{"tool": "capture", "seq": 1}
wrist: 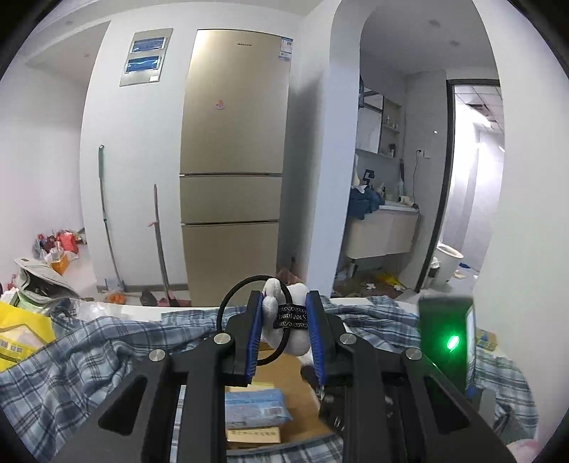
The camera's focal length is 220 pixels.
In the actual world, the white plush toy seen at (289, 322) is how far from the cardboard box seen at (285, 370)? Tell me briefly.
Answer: Roughly 25.1 centimeters.
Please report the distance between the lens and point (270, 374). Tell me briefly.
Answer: About 29.3 centimeters.
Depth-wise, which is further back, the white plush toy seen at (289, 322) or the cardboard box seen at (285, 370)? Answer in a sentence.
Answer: I think the cardboard box.
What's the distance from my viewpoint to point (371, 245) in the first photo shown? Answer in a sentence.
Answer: Its depth is about 159.8 centimeters.
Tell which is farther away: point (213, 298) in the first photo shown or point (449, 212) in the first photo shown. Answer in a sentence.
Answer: That's point (449, 212) in the first photo shown.
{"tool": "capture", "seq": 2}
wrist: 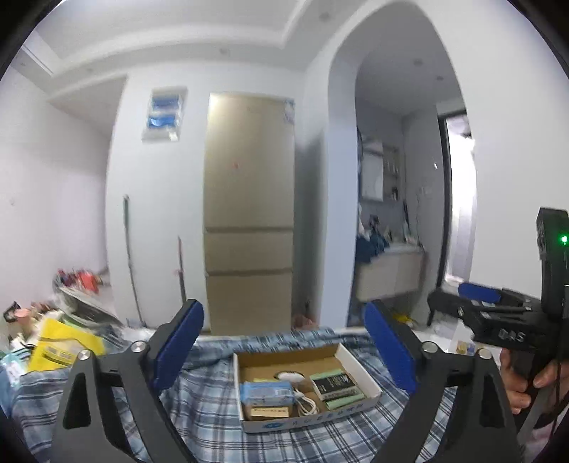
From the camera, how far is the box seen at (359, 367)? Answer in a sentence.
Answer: I'd say 37.0 centimeters.
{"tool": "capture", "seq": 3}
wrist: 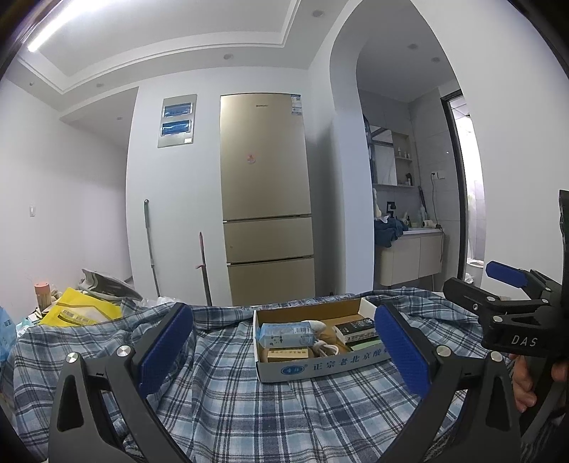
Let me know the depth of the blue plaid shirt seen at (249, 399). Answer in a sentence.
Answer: It's roughly 22.9 centimeters from the lens.
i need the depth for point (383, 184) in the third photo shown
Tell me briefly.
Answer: Roughly 190.1 centimeters.
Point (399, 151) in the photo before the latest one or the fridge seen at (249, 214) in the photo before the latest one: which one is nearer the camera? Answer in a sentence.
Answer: The fridge seen at (249, 214) in the photo before the latest one is closer to the camera.
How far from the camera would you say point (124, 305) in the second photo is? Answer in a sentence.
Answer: Point (124, 305) in the second photo sits about 148.3 centimeters away.
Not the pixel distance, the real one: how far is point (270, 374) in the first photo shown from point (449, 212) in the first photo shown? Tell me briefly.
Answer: Around 307.3 centimeters, point to point.
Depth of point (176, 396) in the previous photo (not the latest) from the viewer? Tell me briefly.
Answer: Somewhere near 28.3 centimeters.
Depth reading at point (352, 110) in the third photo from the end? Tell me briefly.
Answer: Roughly 116.5 centimeters.
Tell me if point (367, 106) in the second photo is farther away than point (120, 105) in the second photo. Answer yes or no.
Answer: Yes
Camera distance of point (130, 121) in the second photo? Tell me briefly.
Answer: 130.8 centimeters or so.
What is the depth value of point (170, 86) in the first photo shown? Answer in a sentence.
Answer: It's about 109.2 centimeters away.
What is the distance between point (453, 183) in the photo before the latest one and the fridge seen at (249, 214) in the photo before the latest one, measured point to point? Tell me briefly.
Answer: 195.5 centimeters or so.
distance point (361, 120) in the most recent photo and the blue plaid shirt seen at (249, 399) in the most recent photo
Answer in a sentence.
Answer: That's roughly 172.9 centimeters.
